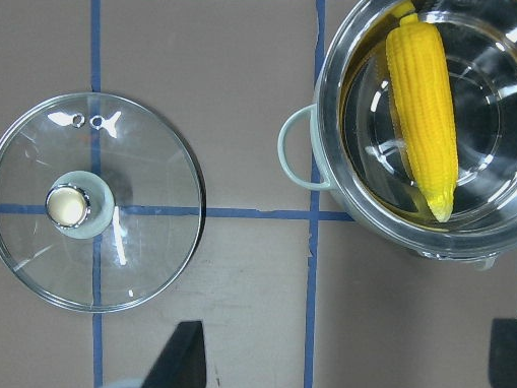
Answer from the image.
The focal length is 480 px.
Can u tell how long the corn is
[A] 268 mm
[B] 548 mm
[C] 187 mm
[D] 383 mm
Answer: C
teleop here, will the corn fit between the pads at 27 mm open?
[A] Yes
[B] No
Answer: B
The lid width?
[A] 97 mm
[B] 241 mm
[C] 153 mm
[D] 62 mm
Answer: B
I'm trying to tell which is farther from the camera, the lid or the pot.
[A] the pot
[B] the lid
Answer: B
